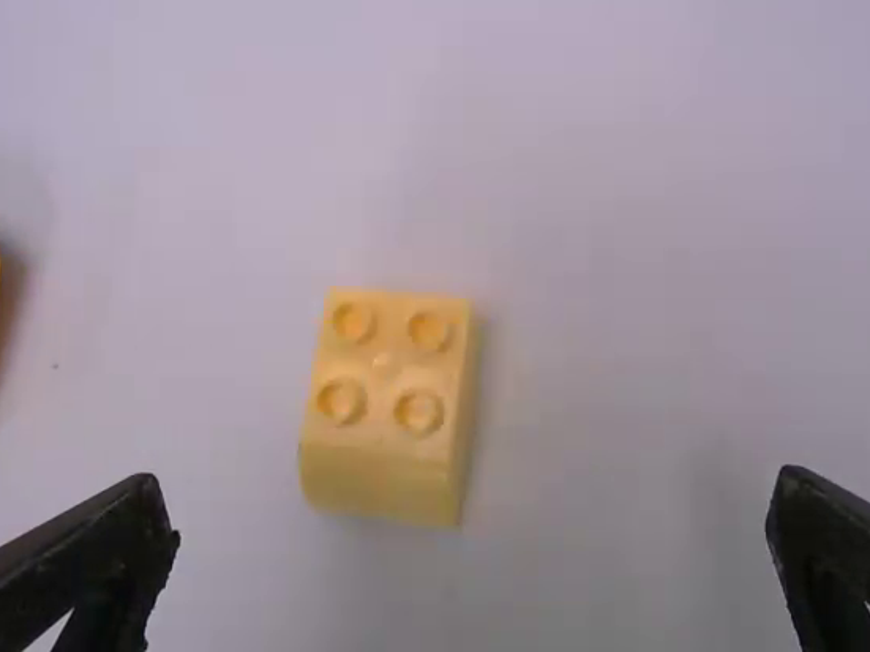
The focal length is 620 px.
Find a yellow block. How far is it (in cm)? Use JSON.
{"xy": [384, 450], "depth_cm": 12.2}
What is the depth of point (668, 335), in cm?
13.7
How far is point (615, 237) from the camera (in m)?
0.145
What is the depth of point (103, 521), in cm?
7.9
